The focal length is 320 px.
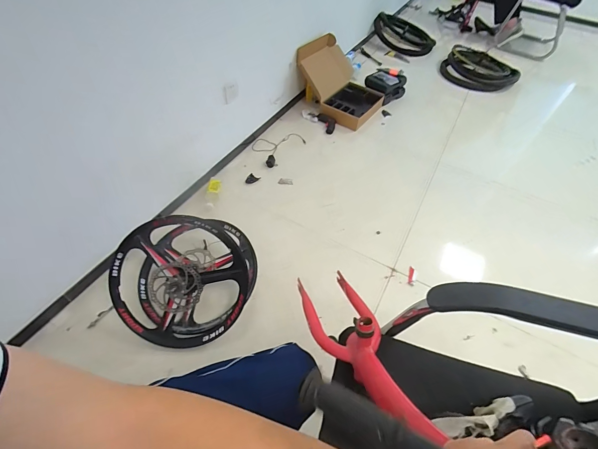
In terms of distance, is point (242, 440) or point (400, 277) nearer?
point (242, 440)

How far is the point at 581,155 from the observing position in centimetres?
188.7

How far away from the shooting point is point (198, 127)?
130.0 centimetres

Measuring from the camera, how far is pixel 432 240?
202.0 centimetres

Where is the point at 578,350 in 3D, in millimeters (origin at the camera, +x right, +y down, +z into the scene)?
(1009, 453, 1139)

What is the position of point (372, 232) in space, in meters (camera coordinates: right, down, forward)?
(0.315, 0.033, 1.351)

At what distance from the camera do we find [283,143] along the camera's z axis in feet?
5.633

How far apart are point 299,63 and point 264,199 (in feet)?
2.975

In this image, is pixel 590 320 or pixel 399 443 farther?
pixel 590 320

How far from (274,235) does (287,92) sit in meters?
0.988

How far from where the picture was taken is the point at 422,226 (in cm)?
203.9

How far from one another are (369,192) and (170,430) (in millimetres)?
1385

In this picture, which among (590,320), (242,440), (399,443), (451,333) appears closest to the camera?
(399,443)

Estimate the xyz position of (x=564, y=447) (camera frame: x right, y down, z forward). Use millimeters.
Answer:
(174, 146, 207)

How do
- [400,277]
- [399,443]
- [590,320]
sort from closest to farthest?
[399,443] → [590,320] → [400,277]

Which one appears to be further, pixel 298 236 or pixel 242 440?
pixel 298 236

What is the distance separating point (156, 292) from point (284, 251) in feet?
1.762

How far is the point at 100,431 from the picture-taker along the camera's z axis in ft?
0.740

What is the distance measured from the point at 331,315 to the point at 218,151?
0.888 m

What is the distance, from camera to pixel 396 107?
2102mm

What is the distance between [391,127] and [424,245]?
0.777m

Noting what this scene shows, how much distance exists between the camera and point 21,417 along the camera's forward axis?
20.0 cm

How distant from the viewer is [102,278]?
1143 mm
